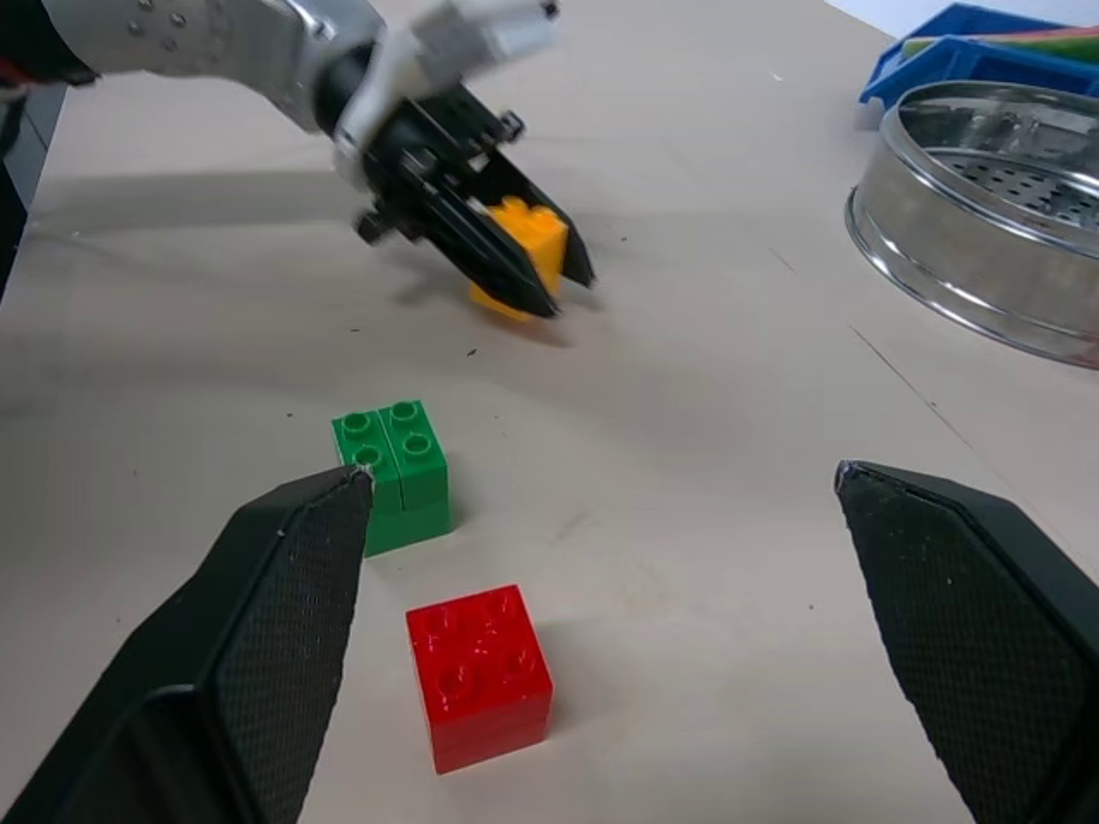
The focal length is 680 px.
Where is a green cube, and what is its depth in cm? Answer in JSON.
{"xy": [399, 474], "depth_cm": 20.2}
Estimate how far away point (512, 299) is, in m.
0.282
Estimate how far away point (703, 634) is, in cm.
20.7
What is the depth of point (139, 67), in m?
0.276
